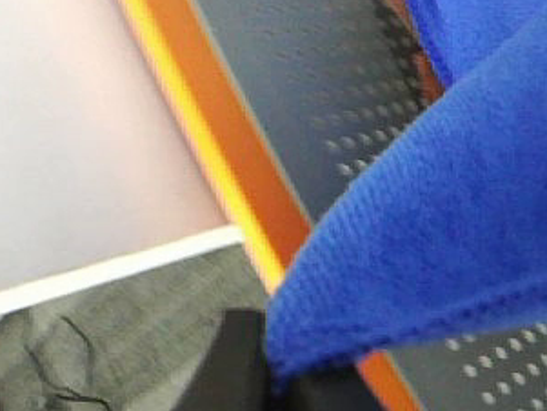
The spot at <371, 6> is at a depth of 40.1 cm.
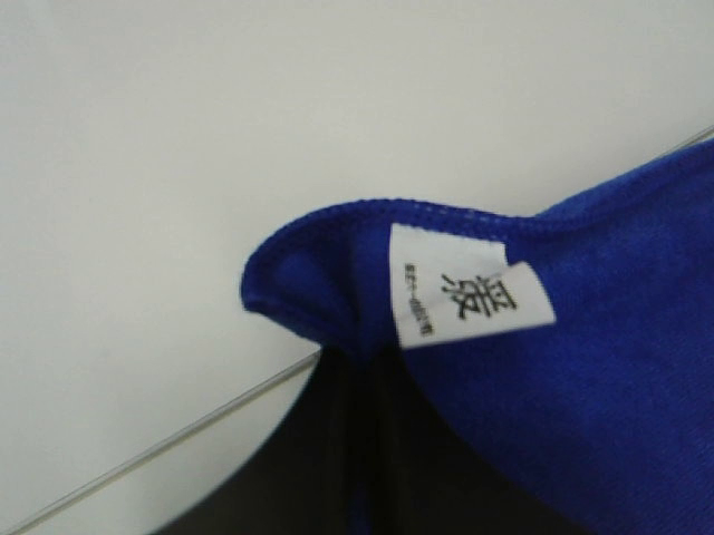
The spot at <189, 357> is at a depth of 21.8 cm.
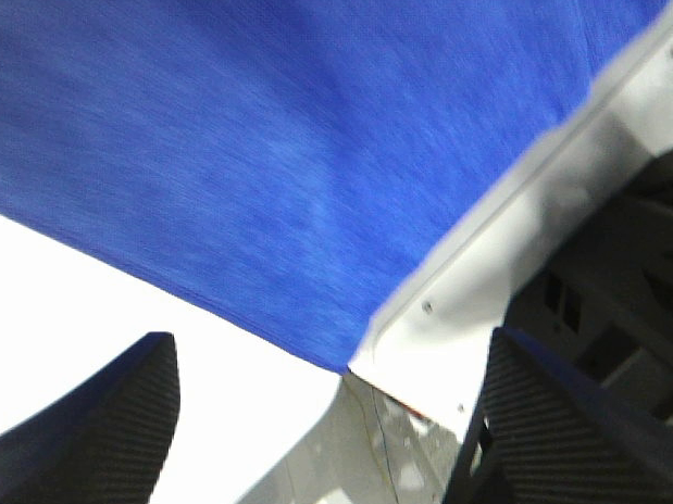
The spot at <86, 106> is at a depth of 16.6 cm.
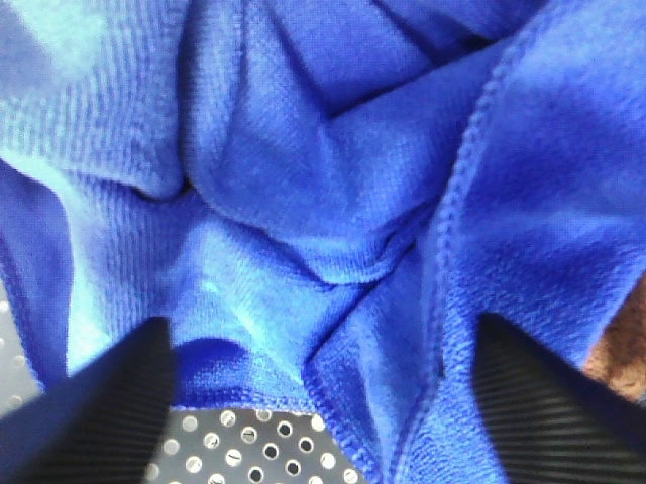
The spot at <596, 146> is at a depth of 9.8 cm.
